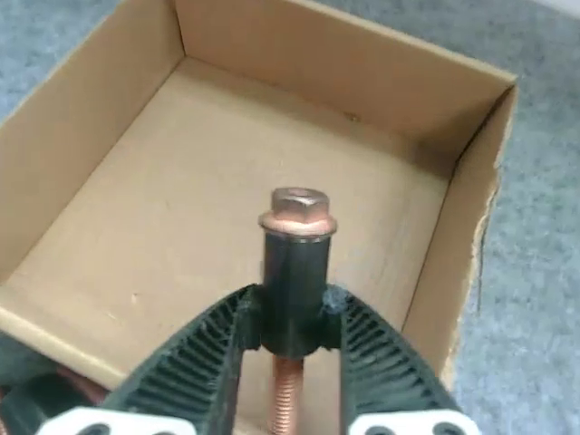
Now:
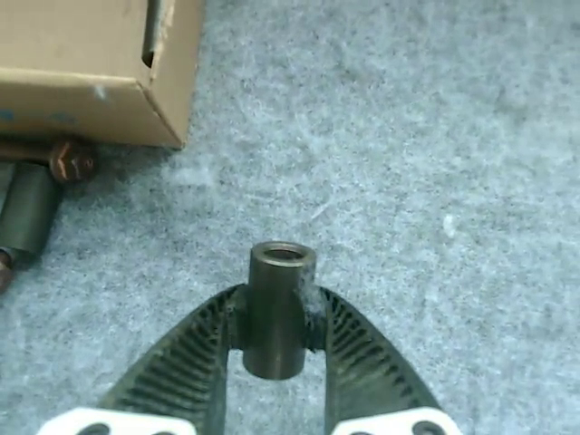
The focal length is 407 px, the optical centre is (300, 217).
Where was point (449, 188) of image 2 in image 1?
out of view
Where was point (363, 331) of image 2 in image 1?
on the gripper
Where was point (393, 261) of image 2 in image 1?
out of view
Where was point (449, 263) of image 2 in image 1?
out of view
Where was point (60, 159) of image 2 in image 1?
out of view
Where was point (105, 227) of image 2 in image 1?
out of view
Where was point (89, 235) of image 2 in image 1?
out of view
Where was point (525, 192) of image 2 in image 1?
out of view
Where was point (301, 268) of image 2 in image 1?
moved
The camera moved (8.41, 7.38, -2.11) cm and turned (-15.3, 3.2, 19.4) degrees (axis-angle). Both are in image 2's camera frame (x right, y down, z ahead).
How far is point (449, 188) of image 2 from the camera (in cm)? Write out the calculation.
In image 1: out of view, so can't triangulate
Depth by eye ≈ 17.8 cm
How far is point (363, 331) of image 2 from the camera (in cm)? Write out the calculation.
In image 1: it moves with the camera, so can't triangulate
Depth by eye ≈ 10.1 cm
